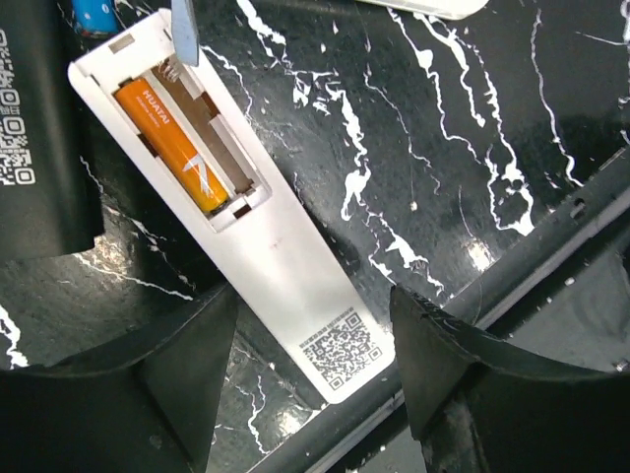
### If the black remote is to end up where the white remote control is now, must it go right or left in the camera view?
right

### Trimming the picture from its left side, which would disappear sooner: the white remote control or the black remote?
the black remote

